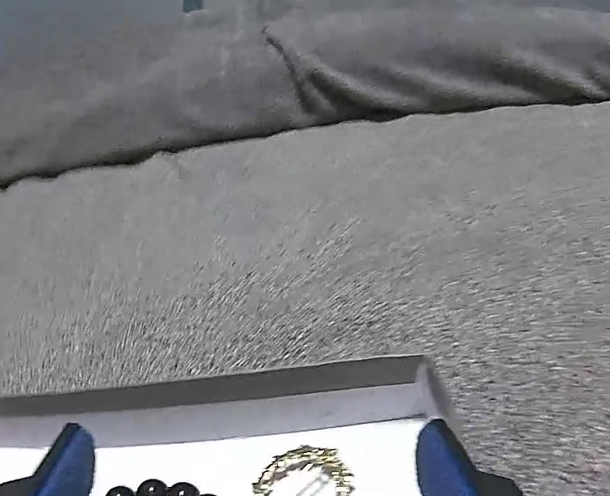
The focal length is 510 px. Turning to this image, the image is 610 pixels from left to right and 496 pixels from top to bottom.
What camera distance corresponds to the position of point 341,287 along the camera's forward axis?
12.20 inches

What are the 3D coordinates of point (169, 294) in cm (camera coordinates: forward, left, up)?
(34.2, 9.3, -3.2)

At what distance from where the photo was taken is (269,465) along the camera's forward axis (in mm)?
194

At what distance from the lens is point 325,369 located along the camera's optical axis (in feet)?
0.648

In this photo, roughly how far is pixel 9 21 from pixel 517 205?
2.446m

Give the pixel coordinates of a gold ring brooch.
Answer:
[302,490]

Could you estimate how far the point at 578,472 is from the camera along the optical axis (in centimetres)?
16.5

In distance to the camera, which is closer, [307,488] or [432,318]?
[307,488]

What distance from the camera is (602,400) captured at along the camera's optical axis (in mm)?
192

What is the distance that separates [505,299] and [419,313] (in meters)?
0.050

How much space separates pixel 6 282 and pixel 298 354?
0.313 metres

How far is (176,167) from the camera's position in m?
0.581

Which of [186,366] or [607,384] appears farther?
[186,366]

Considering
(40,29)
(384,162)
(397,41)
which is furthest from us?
(40,29)

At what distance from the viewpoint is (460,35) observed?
0.587 metres

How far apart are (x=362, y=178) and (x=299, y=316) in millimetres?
195

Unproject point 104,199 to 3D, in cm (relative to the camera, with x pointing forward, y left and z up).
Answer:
(54.0, 22.3, 5.8)

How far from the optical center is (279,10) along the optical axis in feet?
3.397
